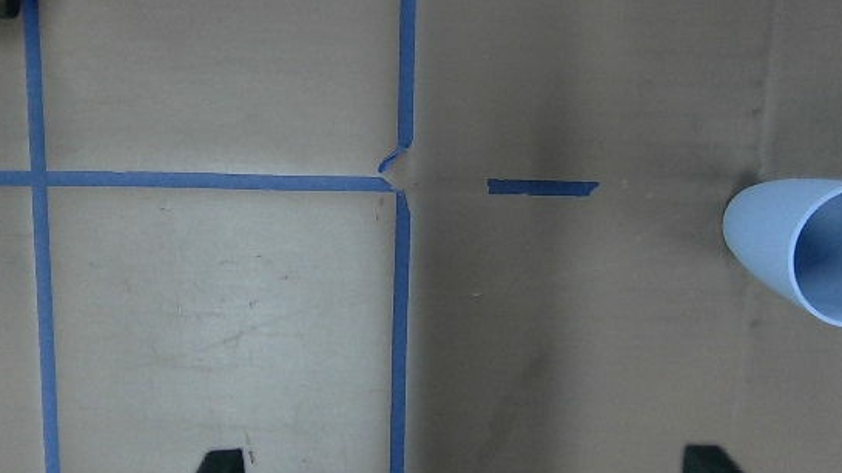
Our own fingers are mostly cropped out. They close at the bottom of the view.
the cup at (821, 241) L-R distance from jaws = 25.2 centimetres to the right
fingertip plane to the cup at (821, 241) = 30.2 centimetres
